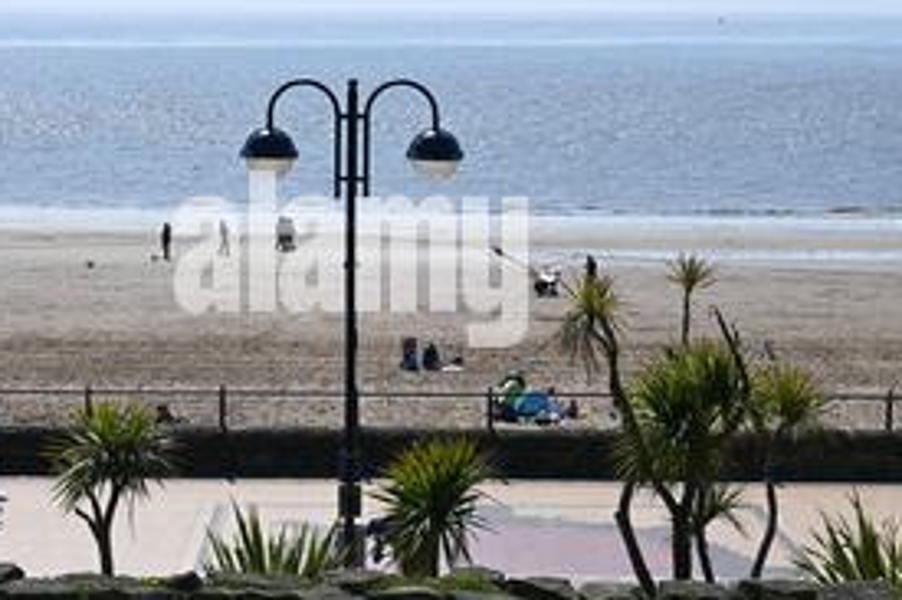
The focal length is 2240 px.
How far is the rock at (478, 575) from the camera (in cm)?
1289.1
